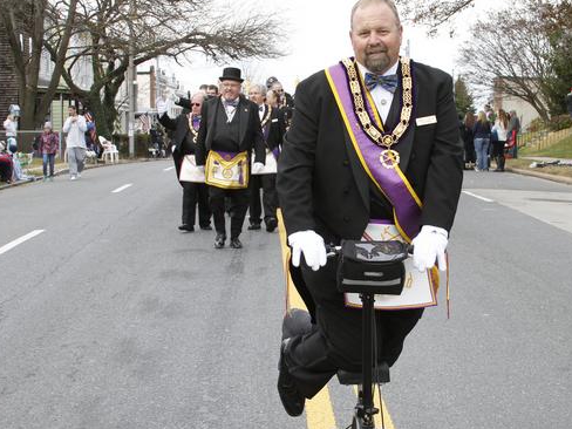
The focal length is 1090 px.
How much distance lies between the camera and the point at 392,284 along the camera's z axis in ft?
12.5

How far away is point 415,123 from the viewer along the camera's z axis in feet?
13.4

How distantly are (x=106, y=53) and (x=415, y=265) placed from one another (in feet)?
171

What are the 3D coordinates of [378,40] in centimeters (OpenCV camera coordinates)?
(35, -65, 407)

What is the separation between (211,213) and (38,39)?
3582 cm

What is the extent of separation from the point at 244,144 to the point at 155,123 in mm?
53963

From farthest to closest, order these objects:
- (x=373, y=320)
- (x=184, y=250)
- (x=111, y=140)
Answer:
(x=111, y=140) > (x=184, y=250) > (x=373, y=320)

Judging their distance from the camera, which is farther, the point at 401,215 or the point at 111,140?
the point at 111,140

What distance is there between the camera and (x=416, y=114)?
4.10 metres

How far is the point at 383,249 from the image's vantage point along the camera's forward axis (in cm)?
379

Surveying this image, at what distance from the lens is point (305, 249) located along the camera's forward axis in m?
3.86

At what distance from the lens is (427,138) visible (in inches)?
162

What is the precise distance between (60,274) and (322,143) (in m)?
6.97

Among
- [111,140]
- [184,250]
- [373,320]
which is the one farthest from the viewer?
[111,140]

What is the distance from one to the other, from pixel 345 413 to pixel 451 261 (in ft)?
18.4

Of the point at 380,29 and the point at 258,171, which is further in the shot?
the point at 258,171

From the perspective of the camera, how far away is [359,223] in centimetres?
411

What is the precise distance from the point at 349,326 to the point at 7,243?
9969 millimetres

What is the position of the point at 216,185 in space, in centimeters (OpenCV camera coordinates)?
(-75, -31, 1199)

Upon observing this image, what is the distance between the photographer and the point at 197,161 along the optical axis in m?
12.7

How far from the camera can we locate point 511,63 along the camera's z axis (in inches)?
2605

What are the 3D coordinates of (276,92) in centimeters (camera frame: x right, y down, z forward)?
(-13, -159, 1416)

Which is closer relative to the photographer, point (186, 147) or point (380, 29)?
point (380, 29)
